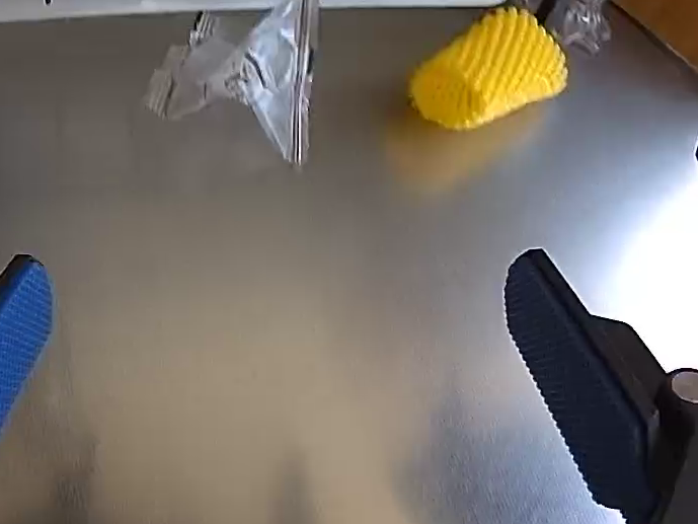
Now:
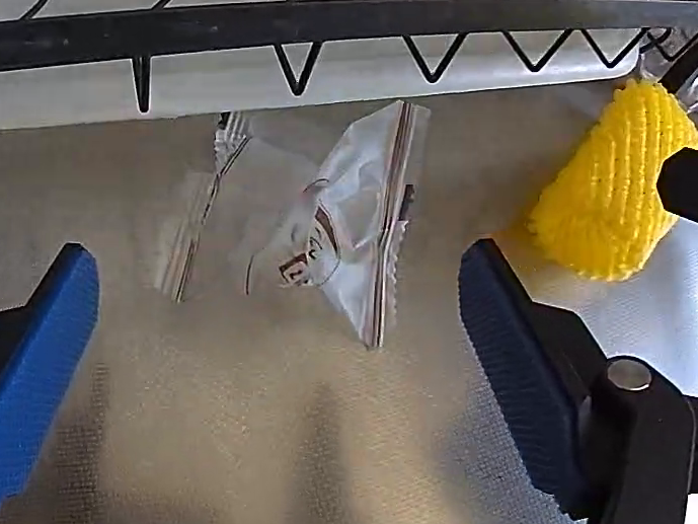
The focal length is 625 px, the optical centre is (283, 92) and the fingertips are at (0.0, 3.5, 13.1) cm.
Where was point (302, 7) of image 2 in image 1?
out of view
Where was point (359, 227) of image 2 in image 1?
[279, 72]
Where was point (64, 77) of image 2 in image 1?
out of view
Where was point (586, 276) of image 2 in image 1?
[447, 127]
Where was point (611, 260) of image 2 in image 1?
[466, 115]
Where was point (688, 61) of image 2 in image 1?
out of view
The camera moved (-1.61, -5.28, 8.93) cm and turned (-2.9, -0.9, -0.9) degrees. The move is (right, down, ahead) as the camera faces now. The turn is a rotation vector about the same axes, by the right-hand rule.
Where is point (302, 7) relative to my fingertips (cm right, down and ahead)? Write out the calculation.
Match in image 1: out of view, so can't triangulate
Depth ≈ 11.9 cm
Right of the camera = (x - centre x) × depth / focal length = (302 - 283) × 11.9 / 625 = 0.4 cm
Down from the camera = (y - centre y) × depth / focal length = (7 - 92) × 11.9 / 625 = -1.6 cm
From the fingertips = (right, down, depth) - fingertips = (0.4, -1.6, 11.9) - (0.0, 3.5, 13.1) = (0.4, -5.1, -1.2) cm
Would the fingertips close on that exact spot? no
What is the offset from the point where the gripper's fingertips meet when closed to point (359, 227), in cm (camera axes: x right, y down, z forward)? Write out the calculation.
Match in image 1: (279, 72)
Lens distortion: small
With the camera's turn undone = (279, 72) rotated by (2.9, 0.9, 0.9) degrees = (289, 40)
Disparity in y = 40 - 227 = -187 px
Pixels from centre = 40 - 92 = -52 px
Depth = (focal length × move down - pixels from centre × move ahead) / disparity = (625 × (-5.28) - (-52) × 8.93) / (-187) = (-3300 - (-464.36)) / (-187) = -2835.64 / (-187) = 15.2 cm
Right of the camera = (x - centre x) × depth / focal length = (359 - 283) × 15.2 / 625 = 1.8 cm
Down from the camera = (y - centre y) × depth / focal length = (227 - 92) × 15.2 / 625 = 3.3 cm
From the fingertips = (right, down, depth) - fingertips = (1.8, 3.3, 15.2) - (0.0, 3.5, 13.1) = (1.8, -0.2, 2.1) cm
Would the fingertips close on that exact spot? no
